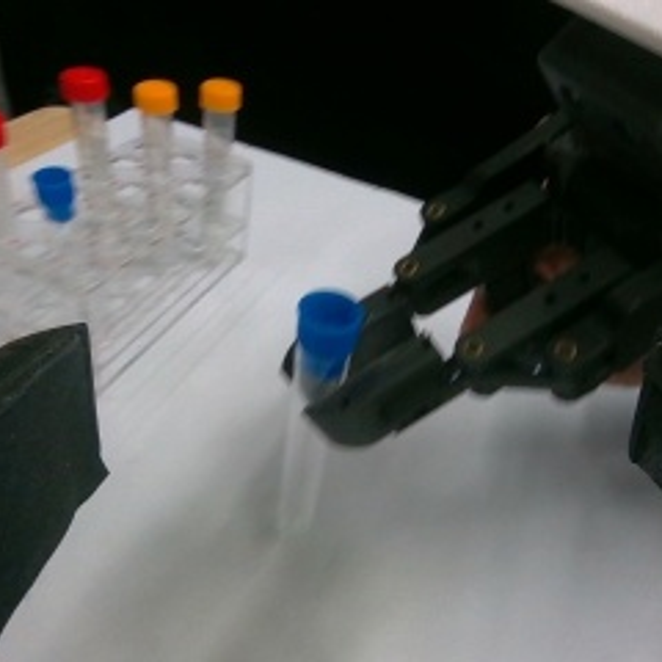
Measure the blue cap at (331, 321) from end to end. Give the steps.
True size ≈ 2.2 cm
Endpoints: (331, 291), (331, 376)
Size in the image = 376 − 291 = 85 px
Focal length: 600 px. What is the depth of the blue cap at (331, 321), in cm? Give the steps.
Depth = focal length × true size ÷ size in the image = 600 × 2.2 ÷ 85 = 15.5 cm
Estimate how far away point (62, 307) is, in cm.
30.8
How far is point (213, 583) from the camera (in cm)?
24.7
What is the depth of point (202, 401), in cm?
31.8
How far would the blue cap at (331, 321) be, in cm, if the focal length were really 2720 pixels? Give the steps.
Depth = focal length × true size ÷ size in the image = 2720 × 2.2 ÷ 85 = 70.4 cm
